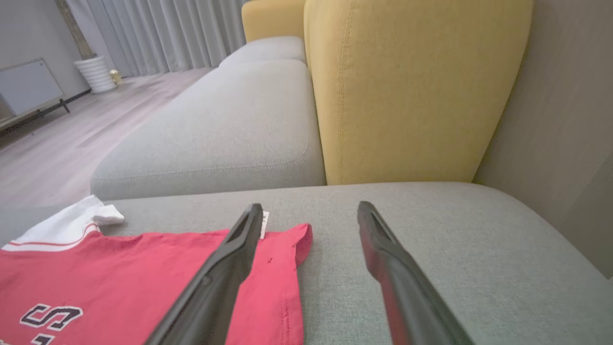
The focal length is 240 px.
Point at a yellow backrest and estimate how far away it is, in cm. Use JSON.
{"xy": [415, 59], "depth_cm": 33.2}
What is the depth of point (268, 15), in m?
2.233
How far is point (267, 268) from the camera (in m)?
0.241
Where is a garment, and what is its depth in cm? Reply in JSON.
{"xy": [90, 293], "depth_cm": 23.3}
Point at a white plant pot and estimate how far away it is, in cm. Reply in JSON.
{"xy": [92, 67], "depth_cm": 255.4}
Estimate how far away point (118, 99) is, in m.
2.379
